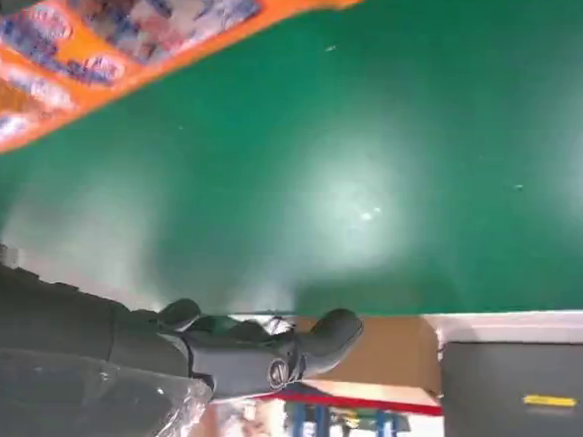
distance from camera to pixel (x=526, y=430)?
Approx. 0.779 m.

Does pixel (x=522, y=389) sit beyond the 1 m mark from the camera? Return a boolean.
False

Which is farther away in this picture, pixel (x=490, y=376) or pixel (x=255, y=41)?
Pixel (x=490, y=376).

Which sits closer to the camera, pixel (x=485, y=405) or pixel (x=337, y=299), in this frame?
Pixel (x=337, y=299).

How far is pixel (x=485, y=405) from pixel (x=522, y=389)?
Approx. 0.072 m.

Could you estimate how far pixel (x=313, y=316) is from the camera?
Approx. 0.801 m.

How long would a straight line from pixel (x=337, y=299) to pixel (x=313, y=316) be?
Approx. 0.144 m.

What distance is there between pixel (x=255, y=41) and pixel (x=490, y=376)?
Approx. 0.856 m.

